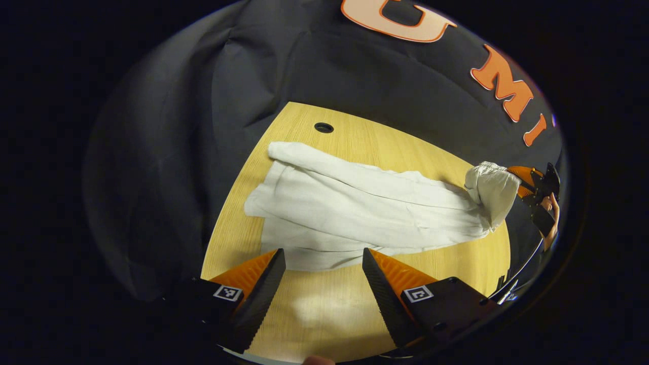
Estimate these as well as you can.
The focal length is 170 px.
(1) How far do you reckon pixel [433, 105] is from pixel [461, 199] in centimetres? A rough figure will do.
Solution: 36
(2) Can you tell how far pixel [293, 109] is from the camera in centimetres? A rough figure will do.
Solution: 48
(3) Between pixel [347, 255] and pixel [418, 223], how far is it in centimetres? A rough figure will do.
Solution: 18
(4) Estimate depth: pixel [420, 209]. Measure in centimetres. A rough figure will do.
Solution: 32
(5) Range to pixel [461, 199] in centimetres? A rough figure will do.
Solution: 38
